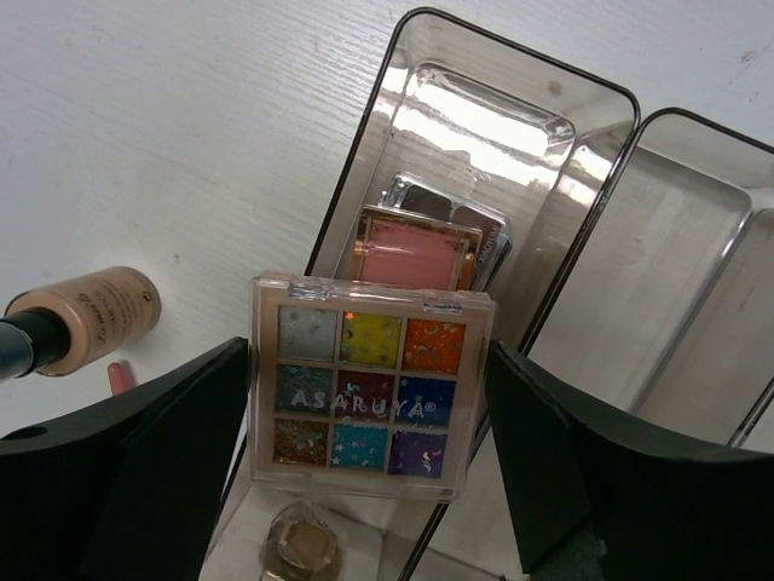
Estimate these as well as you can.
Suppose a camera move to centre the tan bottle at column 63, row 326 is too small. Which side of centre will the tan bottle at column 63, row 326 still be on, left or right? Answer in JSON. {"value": "left"}
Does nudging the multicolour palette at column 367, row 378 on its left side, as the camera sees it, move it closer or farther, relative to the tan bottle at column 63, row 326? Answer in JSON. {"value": "farther"}
